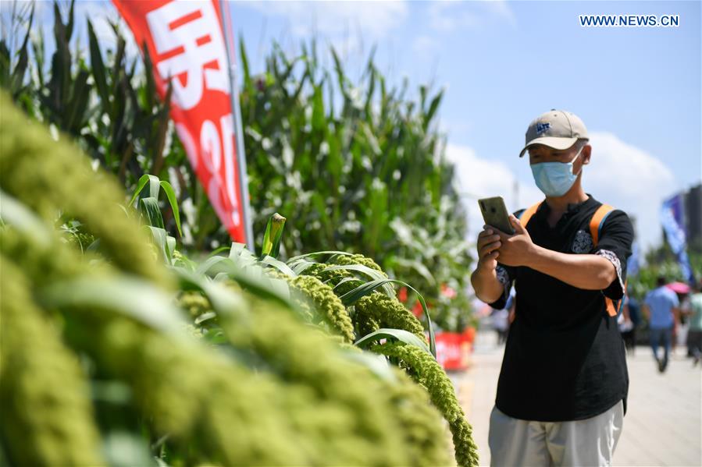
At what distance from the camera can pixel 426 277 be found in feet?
24.5

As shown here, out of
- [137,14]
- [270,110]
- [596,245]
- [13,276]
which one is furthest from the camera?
[270,110]

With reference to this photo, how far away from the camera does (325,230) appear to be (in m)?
7.47

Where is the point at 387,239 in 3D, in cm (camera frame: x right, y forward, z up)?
(39, 797, -7)

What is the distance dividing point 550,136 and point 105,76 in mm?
3629

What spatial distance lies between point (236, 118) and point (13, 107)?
379cm

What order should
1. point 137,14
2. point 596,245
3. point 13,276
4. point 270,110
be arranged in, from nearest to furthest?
point 13,276
point 596,245
point 137,14
point 270,110

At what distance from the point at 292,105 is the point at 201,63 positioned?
263 centimetres

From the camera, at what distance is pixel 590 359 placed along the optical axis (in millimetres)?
2596

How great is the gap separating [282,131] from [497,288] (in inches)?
189

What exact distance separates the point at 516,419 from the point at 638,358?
721 inches

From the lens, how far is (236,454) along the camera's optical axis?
1.44 feet

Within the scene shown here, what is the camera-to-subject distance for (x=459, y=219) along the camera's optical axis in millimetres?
13336

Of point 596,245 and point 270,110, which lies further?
point 270,110

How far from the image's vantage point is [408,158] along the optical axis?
28.0 feet

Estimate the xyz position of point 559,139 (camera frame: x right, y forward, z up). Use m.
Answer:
(0.76, 2.74, 0.34)

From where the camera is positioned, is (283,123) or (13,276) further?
(283,123)

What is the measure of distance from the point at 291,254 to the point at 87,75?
9.73ft

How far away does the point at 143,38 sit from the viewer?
13.2 feet

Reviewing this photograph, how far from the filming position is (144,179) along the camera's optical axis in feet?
4.53

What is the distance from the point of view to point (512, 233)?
2459 mm

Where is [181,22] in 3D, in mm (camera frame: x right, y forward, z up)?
(-901, 4004, 1126)
